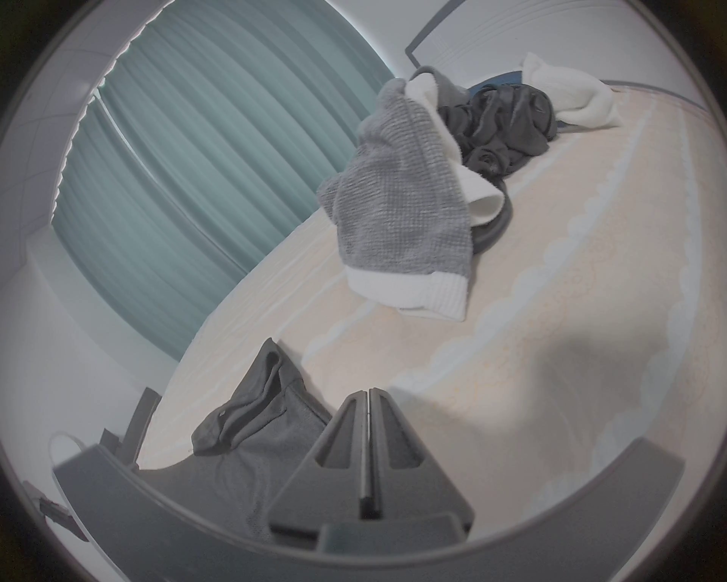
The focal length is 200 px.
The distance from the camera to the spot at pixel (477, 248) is 12 centimeters.
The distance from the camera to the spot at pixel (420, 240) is 12 centimeters.
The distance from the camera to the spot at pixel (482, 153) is 14 centimeters.
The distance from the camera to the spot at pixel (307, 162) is 112 centimeters.
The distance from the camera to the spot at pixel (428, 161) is 10 centimeters.
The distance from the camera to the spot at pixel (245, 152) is 99 centimeters.
